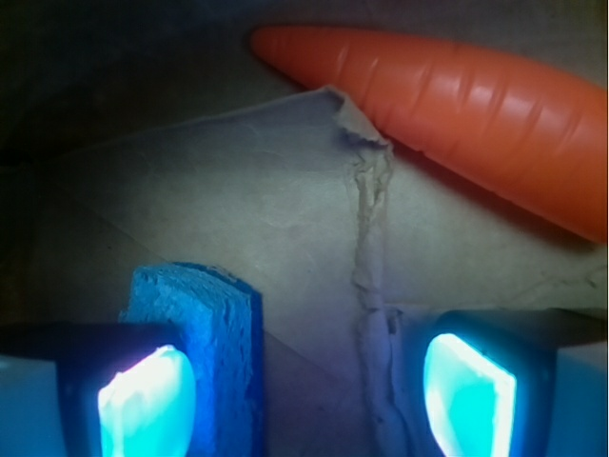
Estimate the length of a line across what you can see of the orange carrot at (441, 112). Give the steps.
Real size ≈ 2.4 cm
Opposite edges: (422, 152), (473, 47)
Size in pixels = sqrt((473 - 422)^2 + (152 - 47)^2) = 117 px
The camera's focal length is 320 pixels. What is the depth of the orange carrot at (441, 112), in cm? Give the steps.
Depth = focal length * real size / size in pixels = 320 * 2.4 / 117 = 6.6 cm
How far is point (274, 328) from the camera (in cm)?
8.6
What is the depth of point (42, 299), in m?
0.096
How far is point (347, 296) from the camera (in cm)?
8.3
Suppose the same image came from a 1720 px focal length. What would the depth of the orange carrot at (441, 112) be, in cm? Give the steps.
Depth = focal length * real size / size in pixels = 1720 * 2.4 / 117 = 35.3 cm
